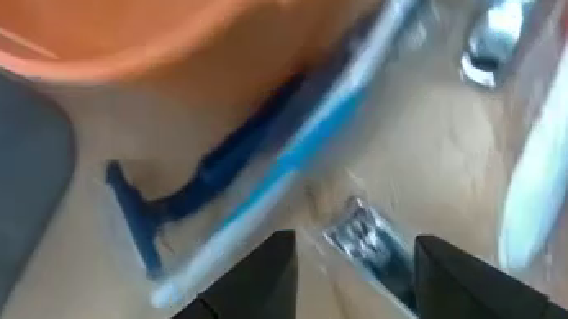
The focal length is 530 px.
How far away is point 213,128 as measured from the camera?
17.1 cm

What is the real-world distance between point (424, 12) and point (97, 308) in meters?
0.14

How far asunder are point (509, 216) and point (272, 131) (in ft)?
0.23

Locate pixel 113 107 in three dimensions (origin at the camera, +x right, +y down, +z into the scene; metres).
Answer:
(-0.058, -0.018, 0.184)

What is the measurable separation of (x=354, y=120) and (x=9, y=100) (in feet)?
0.41

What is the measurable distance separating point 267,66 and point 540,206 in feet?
0.27

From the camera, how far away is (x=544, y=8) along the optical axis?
0.476 feet

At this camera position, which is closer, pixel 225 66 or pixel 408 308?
pixel 225 66

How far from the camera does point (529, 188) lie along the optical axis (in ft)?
0.45

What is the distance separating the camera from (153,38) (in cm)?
17.8

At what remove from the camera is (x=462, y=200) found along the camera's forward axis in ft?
0.48

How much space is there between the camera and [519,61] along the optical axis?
5.74 inches

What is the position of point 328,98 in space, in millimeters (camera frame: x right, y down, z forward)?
(13, -18, 157)

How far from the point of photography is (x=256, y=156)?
161mm

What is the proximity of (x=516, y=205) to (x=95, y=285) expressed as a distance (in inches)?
5.23

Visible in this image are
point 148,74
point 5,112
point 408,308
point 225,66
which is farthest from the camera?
point 5,112

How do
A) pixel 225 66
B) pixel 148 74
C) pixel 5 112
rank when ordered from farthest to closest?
pixel 5 112 > pixel 225 66 > pixel 148 74

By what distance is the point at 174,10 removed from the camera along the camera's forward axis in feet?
0.58

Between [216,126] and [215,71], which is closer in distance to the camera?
[215,71]

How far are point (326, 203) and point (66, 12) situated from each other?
0.12 meters

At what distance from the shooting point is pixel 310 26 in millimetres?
141

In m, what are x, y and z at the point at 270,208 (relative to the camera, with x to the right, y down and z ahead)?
(-0.004, 0.015, 0.162)
